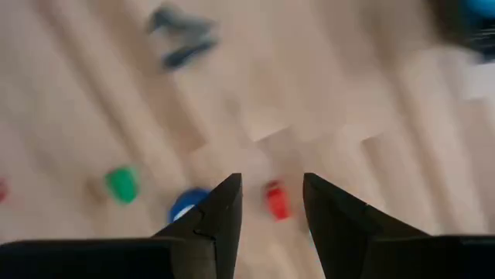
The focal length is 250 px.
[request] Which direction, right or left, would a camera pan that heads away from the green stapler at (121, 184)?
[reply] right
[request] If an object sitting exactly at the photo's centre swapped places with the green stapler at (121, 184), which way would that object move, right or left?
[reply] left
